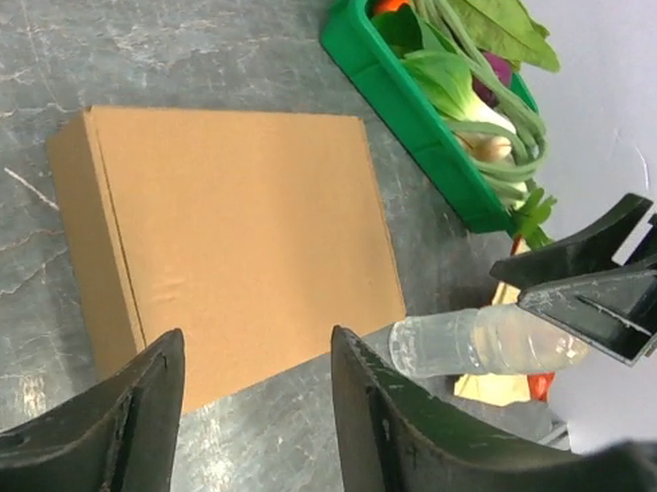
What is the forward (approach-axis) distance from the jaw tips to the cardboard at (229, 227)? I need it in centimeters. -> Approximately 16.1 centimeters
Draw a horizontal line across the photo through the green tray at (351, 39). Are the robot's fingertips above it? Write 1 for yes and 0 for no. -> 0
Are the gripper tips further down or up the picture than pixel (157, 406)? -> Up
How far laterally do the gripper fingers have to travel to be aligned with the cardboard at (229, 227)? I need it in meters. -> Left 0.018 meters
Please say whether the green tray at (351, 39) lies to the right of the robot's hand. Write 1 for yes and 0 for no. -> 1
